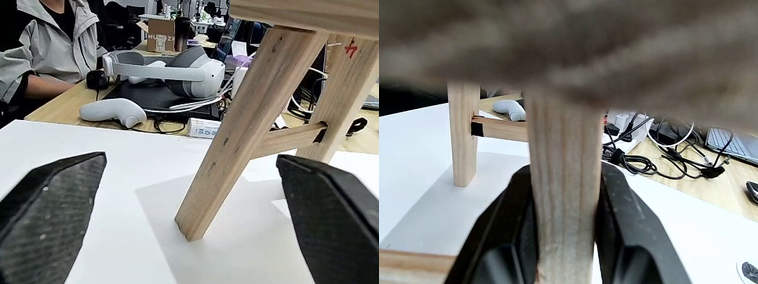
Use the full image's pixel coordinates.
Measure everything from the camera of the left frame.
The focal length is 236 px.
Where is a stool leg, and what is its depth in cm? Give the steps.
Pixel: (245, 127)
Edges: (224, 116), (262, 139)
Apparent span = sqrt((262 - 224)**2 + (139 - 116)**2) = 44 px
Actual span ~ 3.7 cm
Depth = focal length * actual span / apparent span = 236 * 3.7 / 44 = 19.8 cm
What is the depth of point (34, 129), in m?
0.41
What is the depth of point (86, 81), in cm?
65.0
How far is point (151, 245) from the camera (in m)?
0.24
